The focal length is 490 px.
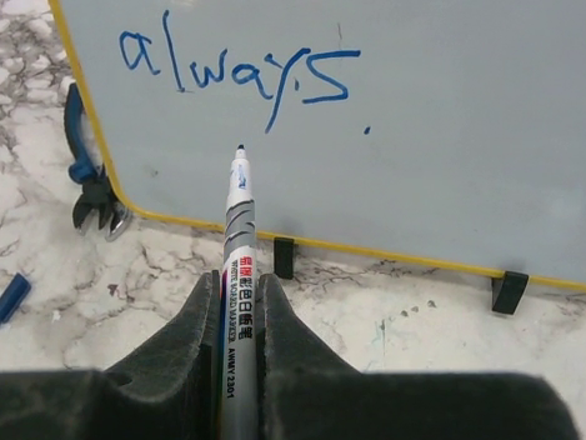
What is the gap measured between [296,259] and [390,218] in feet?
0.263

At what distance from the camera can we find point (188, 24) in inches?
9.56

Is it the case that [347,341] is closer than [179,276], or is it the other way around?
[347,341]

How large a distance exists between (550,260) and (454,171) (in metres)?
0.084

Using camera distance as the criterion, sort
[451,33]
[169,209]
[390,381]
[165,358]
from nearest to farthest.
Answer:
[390,381], [165,358], [451,33], [169,209]

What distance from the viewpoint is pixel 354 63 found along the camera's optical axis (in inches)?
9.29

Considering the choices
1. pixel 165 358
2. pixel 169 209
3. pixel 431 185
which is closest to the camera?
pixel 165 358

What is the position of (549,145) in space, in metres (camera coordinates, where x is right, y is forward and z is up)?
(0.123, 0.241, 0.036)

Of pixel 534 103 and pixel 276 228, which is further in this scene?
pixel 276 228

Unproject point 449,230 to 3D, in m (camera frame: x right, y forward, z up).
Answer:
(0.091, 0.292, -0.006)

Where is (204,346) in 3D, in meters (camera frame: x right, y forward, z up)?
(-0.017, 0.091, -0.024)

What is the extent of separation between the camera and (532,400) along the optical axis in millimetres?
34

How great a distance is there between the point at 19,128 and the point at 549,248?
429mm

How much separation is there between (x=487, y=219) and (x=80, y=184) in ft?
0.960

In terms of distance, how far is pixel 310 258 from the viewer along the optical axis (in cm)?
34.6

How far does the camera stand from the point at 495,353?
307 millimetres

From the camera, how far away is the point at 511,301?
303 mm

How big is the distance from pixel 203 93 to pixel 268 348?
20.7 centimetres

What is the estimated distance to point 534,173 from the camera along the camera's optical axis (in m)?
0.253

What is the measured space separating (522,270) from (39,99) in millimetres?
421

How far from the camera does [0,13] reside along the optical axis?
496 mm

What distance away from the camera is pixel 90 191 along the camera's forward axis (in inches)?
14.29

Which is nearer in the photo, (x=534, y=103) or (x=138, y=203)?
(x=534, y=103)
